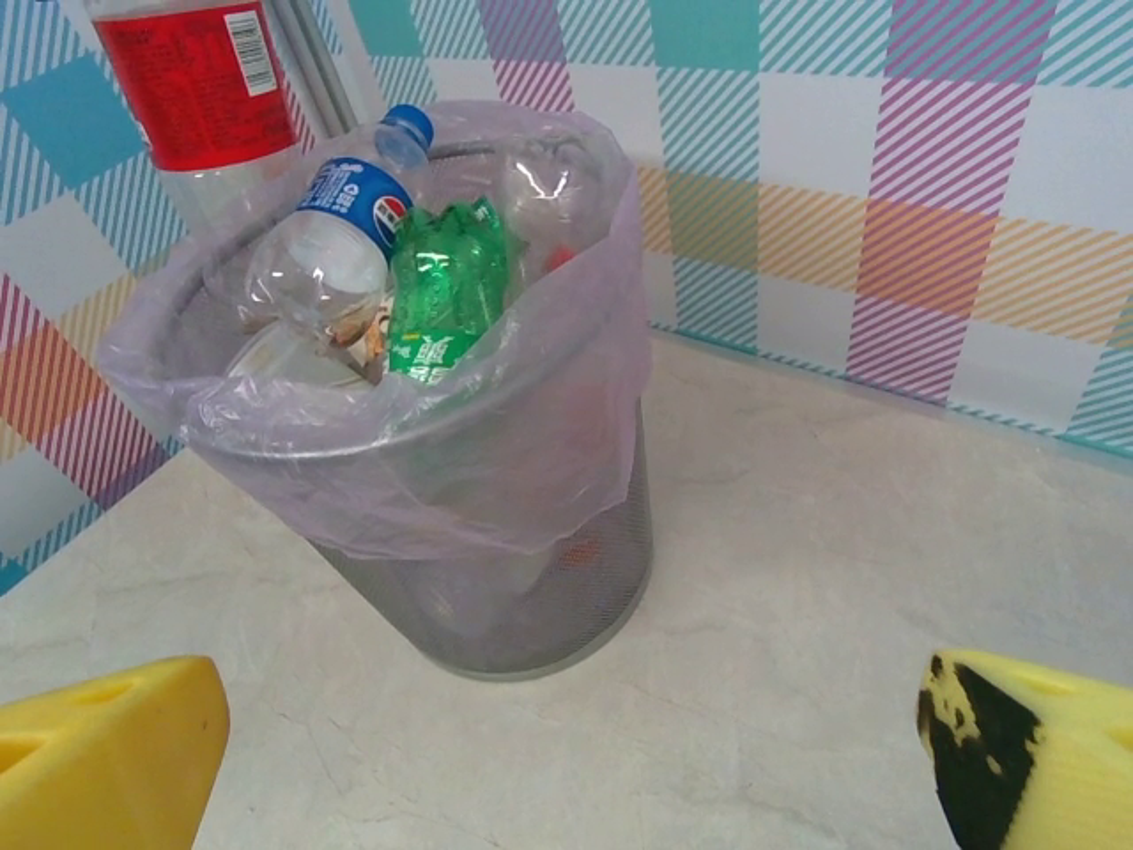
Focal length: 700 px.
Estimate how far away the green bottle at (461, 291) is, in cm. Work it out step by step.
Physical size ~ 5.5 cm
Edges: (395, 287), (505, 294)
Size in the image = sqrt((505 - 395)**2 + (294 - 287)**2) = 110 px
Depth = focal length * physical size / size in the image = 700 * 5.5 / 110 = 35.0 cm
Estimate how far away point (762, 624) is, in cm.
48.1
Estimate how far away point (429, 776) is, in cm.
45.4
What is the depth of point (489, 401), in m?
0.27
